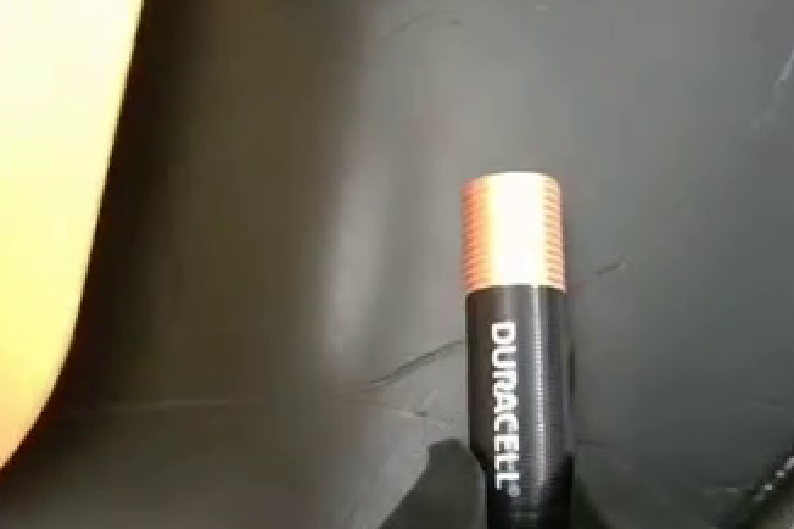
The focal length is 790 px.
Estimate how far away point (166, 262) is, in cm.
13.2
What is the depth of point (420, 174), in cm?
12.8
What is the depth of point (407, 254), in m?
0.127
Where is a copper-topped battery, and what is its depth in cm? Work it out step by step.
Position in the image: (515, 242)
Opposite edges: (511, 171), (514, 283)
Size in the image = sqrt((514 - 511)^2 + (283 - 171)^2) = 112 px
Real size ≈ 1.6 cm
Distance from the camera = focal length * real size / size in the image = 790 * 1.6 / 112 = 11.3 cm
